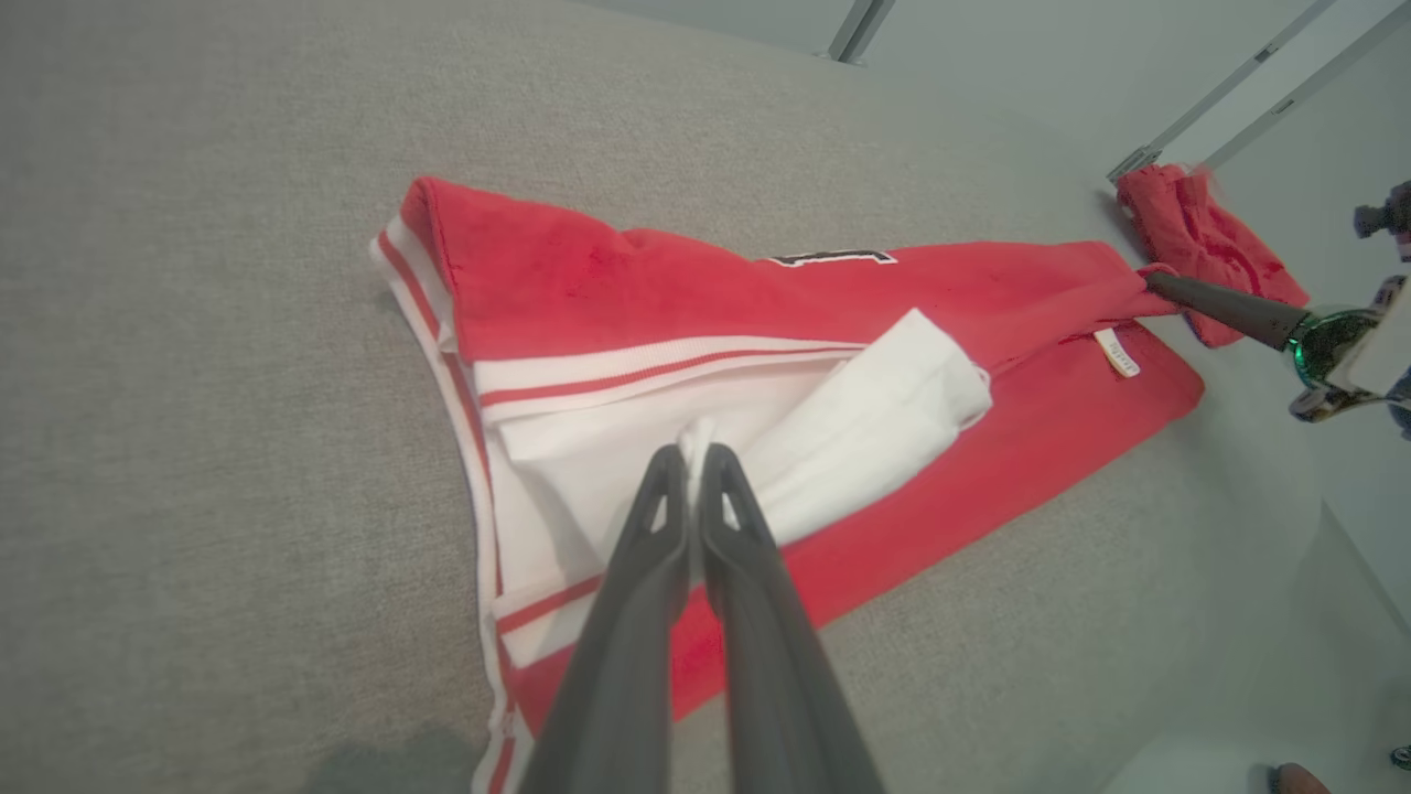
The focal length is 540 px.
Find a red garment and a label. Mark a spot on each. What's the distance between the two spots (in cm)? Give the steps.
Red garment: at (1203, 240), depth ≈ 40.6 cm
Label: at (1124, 365), depth ≈ 30.9 cm
Gap across the image ≈ 18.1 cm
Depth gap = 40.6 - 30.9 = 9.7 cm
Straight-line distance = √(gap across the image² + depth gap²) = √(18.1² + 9.7²) = 20.5 cm
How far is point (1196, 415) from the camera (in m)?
0.364
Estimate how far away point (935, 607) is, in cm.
20.2
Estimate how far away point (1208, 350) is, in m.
0.415
